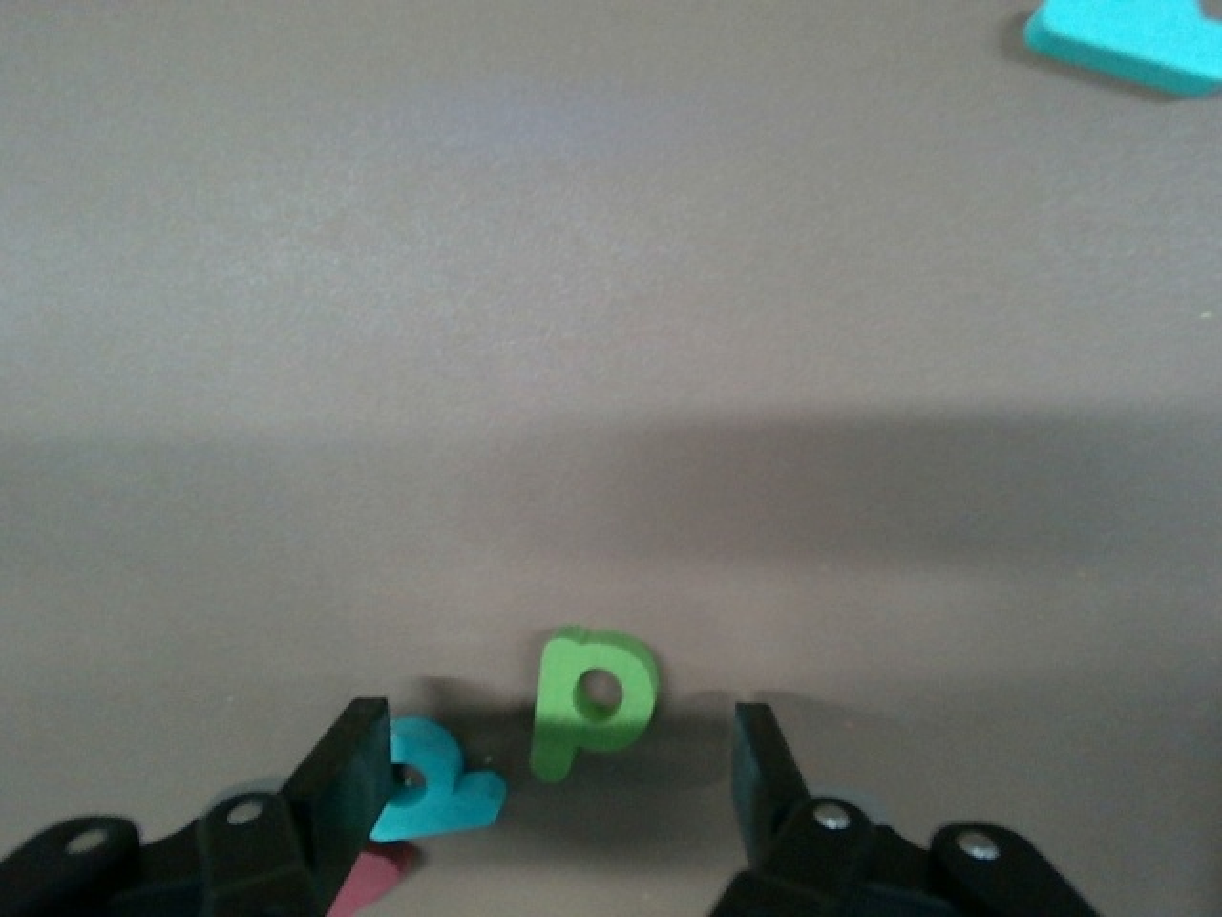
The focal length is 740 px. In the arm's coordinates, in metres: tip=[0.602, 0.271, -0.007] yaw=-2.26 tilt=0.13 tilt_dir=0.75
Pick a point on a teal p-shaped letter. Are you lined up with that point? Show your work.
Teal p-shaped letter: at (436, 784)
Going straight down, the gripper lands at: (567, 730)
Offset right in the image: about -0.028 m
Offset up in the image: about -0.009 m
Image right, in the arm's axes = (cos(yaw), sin(yaw)) = (cos(-2.26), sin(-2.26)) = (-0.636, -0.772)
Image up, in the arm's axes = (-sin(yaw), cos(yaw)) = (0.772, -0.636)
Move = offset right * image right + offset up * image up = -0.028 * (-0.636, -0.772) + (-0.009) * (0.772, -0.636) = (0.011, 0.027) m
Target = tip + move = (0.602, 0.271) + (0.011, 0.027) = (0.613, 0.298) m
Distance to move = sqrt(0.011^2 + 0.027^2) = 0.029 m
Lined up (within 0.02 m)? 0.029 >= 0.02, so no
